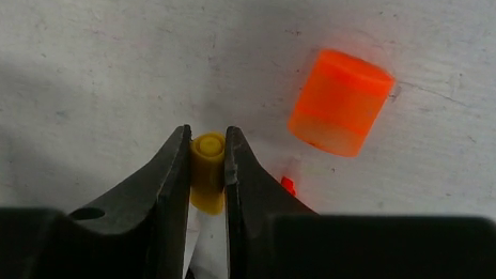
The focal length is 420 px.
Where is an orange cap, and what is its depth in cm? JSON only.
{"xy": [344, 94], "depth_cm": 13.6}
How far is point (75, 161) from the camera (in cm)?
20.0
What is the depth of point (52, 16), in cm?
16.9
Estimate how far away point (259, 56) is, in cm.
15.3
